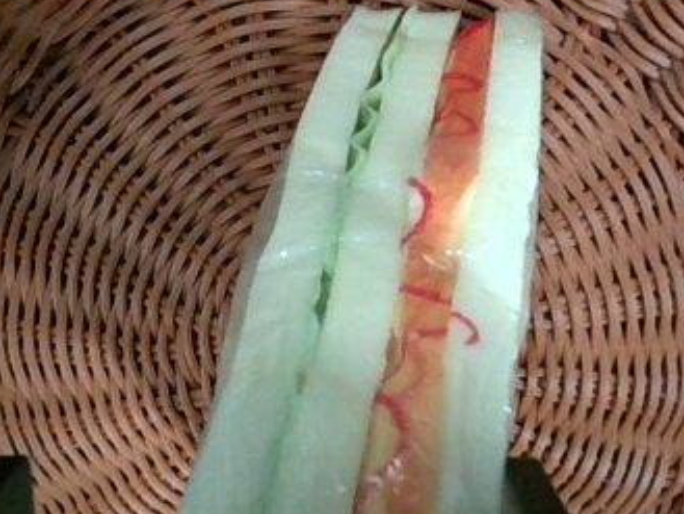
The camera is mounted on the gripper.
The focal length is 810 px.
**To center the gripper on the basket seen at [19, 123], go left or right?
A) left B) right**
A)

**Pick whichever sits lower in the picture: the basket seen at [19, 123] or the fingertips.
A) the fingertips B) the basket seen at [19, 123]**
A)

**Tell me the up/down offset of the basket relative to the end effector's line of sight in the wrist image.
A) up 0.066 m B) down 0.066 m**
A)

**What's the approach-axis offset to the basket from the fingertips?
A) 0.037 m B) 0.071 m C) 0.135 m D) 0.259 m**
B)

